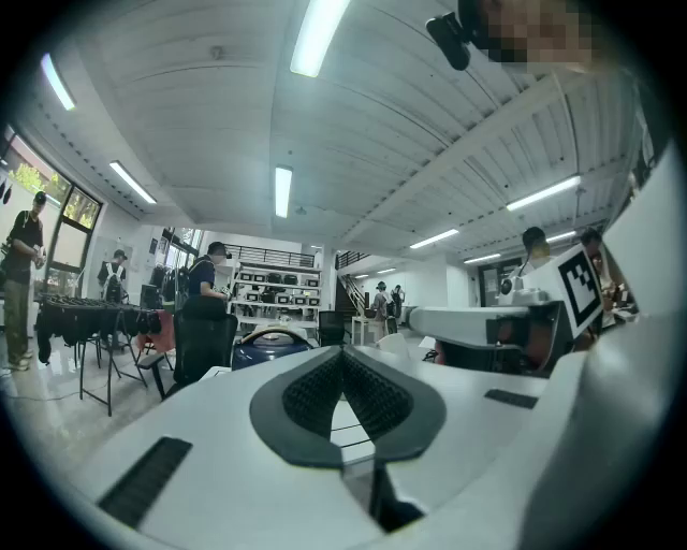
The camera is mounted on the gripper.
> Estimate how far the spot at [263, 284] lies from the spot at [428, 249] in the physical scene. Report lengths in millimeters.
about 4486 millimeters
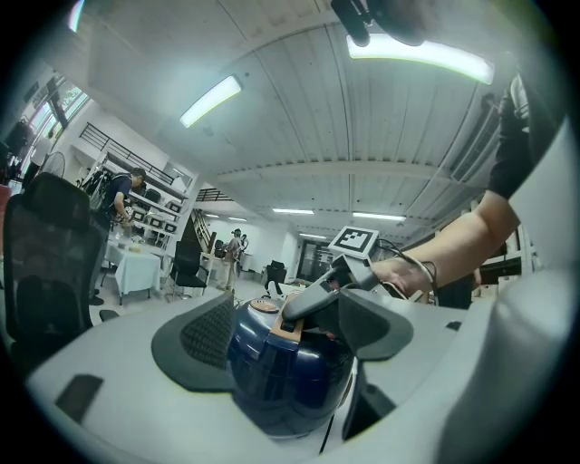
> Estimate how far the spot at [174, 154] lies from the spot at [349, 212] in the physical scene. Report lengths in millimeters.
about 4713 millimeters
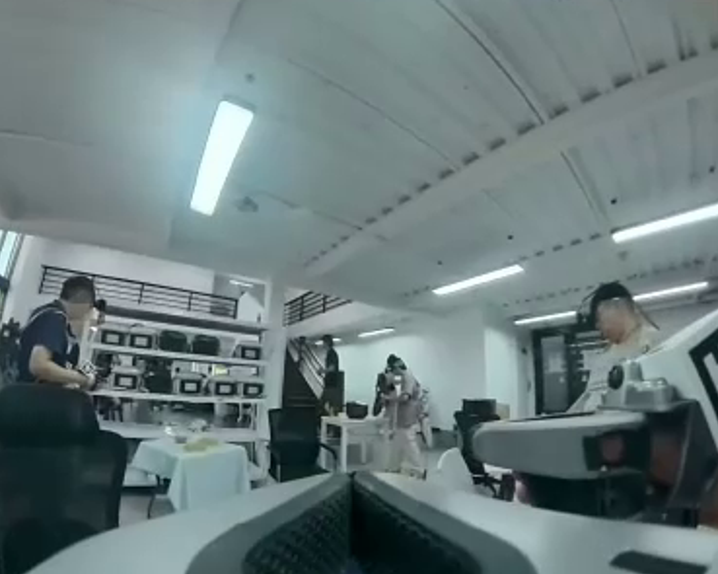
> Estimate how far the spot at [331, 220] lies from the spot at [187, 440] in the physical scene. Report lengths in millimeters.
about 2484 millimeters
